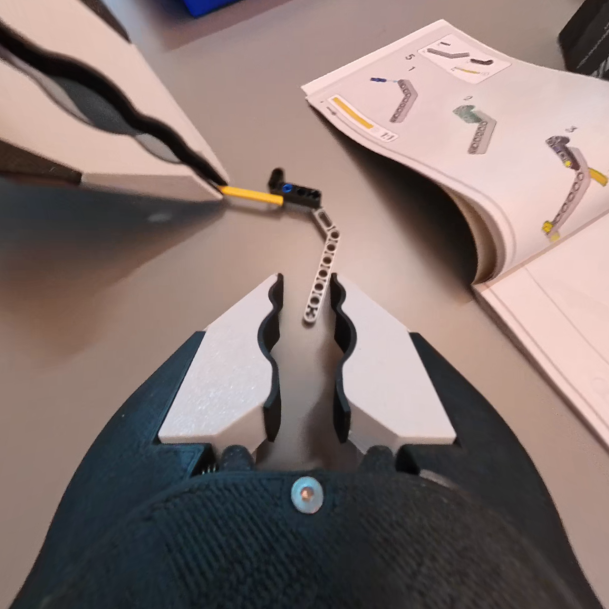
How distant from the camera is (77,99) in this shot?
0.134 m

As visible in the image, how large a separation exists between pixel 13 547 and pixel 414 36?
380mm

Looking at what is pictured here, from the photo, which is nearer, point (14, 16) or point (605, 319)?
point (14, 16)

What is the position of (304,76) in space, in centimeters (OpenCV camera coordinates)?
(0.0, -16.2, 19.6)

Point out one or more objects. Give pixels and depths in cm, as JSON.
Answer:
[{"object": "grey beam", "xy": [322, 267], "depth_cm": 15.5}]

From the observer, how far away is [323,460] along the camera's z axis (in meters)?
0.132

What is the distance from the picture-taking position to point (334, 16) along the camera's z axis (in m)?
0.211

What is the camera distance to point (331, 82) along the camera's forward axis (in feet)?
0.630

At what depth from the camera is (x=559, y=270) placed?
15.1 centimetres

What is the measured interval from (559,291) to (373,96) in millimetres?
164

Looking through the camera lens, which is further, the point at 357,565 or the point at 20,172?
the point at 20,172

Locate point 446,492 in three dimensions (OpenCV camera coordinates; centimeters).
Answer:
(2.6, 3.4, 5.0)

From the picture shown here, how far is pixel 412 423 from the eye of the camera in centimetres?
6.6

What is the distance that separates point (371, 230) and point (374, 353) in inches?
3.92

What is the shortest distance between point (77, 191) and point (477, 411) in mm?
235

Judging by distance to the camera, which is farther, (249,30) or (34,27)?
(249,30)

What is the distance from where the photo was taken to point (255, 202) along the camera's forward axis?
0.170 meters

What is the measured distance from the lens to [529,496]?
0.053m
